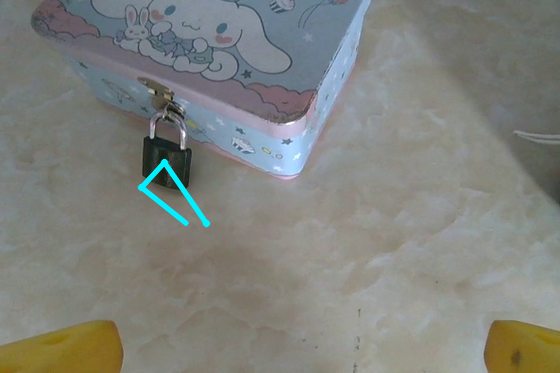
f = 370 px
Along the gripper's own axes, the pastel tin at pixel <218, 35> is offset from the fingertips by 5 cm to the left, 6 cm up and 16 cm forward.
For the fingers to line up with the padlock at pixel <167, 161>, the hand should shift 9 cm to the left.
